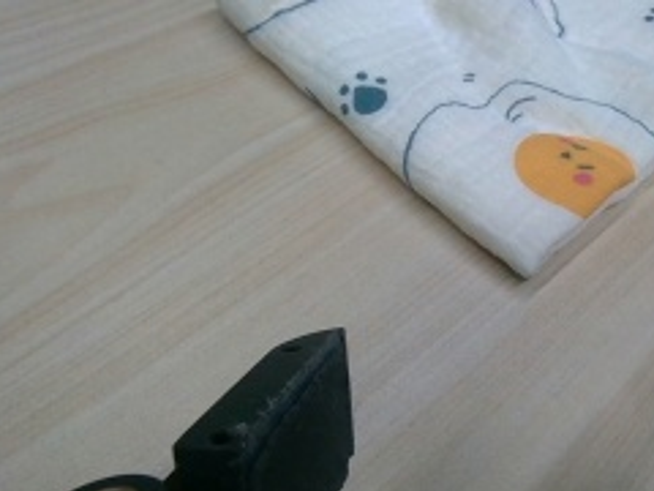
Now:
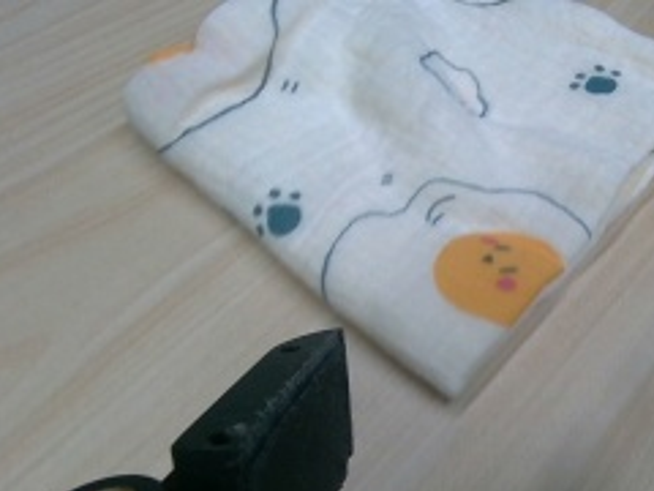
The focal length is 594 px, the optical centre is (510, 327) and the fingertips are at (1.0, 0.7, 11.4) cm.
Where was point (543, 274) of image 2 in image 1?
[617, 176]
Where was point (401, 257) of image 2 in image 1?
[483, 143]
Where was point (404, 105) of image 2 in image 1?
[490, 11]
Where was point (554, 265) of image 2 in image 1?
[627, 171]
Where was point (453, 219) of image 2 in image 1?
[532, 119]
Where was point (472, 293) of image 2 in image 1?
[550, 182]
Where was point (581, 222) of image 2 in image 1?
out of view
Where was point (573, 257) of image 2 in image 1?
[645, 167]
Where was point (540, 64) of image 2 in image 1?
out of view
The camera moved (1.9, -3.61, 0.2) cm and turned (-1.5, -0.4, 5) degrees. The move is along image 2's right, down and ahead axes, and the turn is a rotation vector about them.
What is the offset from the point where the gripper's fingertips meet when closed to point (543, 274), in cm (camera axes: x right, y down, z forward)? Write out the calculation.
Match in image 1: (617, 176)
Lens distortion: small
With the camera's turn undone = (617, 176) rotated by (1.5, 0.4, -5) degrees = (608, 150)
Disparity in y = 150 - 274 = -124 px
Pixels from centre = 150 - 327 = -177 px
Depth = (focal length × move down - pixels from centre × move ahead) / disparity = (594 × (-3.61) - (-177) × 0.2) / (-124) = (-2144.34 - (-35.4)) / (-124) = -2108.94 / (-124) = 17.0 cm
Right of the camera = (x - centre x) × depth / focal length = (543 - 510) × 17.0 / 594 = 0.9 cm
Down from the camera = (y - centre y) × depth / focal length = (274 - 327) × 17.0 / 594 = -1.5 cm
Offset = (right, down, depth) - fingertips = (0.9, -1.5, 17.0) - (1.0, 0.7, 11.4) = (-0.1, -2.2, 5.6) cm
Is that point where the fingertips would close? no
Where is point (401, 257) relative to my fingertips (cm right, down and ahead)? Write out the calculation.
Match in image 1: (483, 143)
Lens distortion: small
With the camera's turn undone = (483, 143) rotated by (1.5, 0.4, -5) degrees = (470, 129)
Disparity in y = 129 - 257 = -128 px
Pixels from centre = 129 - 327 = -198 px
Depth = (focal length × move down - pixels from centre × move ahead) / disparity = (594 × (-3.61) - (-198) × 0.2) / (-128) = (-2144.34 - (-39.6)) / (-128) = -2104.74 / (-128) = 16.4 cm
Right of the camera = (x - centre x) × depth / focal length = (401 - 510) × 16.4 / 594 = -3.0 cm
Down from the camera = (y - centre y) × depth / focal length = (257 - 327) × 16.4 / 594 = -1.9 cm
Offset = (right, down, depth) - fingertips = (-3.0, -1.9, 16.4) - (1.0, 0.7, 11.4) = (-4.0, -2.6, 5.0) cm
Is that point where the fingertips would close? no
